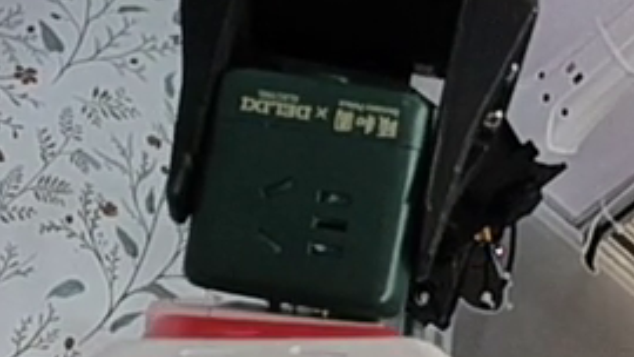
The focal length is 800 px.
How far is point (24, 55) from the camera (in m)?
0.55
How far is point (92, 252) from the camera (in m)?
0.48
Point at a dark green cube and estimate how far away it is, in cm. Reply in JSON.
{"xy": [315, 160], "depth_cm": 19.6}
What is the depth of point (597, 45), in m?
0.54
